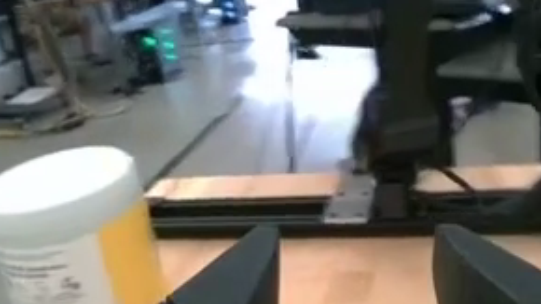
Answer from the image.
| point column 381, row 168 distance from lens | 688 mm |
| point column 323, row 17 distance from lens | 1237 mm |
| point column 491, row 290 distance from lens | 78 mm |
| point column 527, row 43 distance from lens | 320 mm |
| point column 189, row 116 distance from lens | 4006 mm |
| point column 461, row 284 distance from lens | 89 mm |
